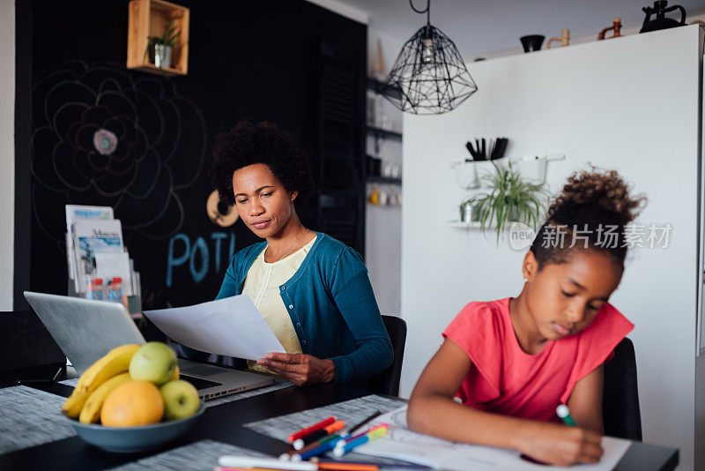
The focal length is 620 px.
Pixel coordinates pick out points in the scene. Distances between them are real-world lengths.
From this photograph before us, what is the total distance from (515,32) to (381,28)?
119 cm

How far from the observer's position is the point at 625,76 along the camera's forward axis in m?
2.96

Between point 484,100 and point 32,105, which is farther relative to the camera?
point 484,100

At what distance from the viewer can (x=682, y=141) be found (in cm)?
279

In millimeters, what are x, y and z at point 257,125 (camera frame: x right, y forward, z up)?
(-303, 1979, 351)

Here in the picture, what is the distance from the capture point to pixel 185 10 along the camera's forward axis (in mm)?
3158

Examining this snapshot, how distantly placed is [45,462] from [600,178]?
107 cm

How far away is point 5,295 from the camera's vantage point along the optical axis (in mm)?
2760

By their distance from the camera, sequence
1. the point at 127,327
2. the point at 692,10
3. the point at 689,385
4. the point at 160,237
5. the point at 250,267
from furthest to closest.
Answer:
1. the point at 692,10
2. the point at 160,237
3. the point at 689,385
4. the point at 250,267
5. the point at 127,327

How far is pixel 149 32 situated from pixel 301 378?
235cm

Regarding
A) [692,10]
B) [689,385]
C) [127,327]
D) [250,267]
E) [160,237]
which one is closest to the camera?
[127,327]

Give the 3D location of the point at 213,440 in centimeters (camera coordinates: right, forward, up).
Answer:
(-23, 101, -33)

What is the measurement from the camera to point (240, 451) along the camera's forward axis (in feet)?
3.11

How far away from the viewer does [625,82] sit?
2.96 meters

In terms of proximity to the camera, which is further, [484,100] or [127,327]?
[484,100]

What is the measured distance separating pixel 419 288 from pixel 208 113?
1.60 metres

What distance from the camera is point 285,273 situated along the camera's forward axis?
5.88 ft

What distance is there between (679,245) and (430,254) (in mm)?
1308

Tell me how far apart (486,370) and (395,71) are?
6.89ft

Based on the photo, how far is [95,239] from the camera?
278 cm

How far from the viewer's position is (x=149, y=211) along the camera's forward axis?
326 centimetres

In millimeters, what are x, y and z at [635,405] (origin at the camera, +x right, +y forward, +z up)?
(597, 1305, -358)

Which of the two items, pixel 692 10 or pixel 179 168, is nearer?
pixel 179 168
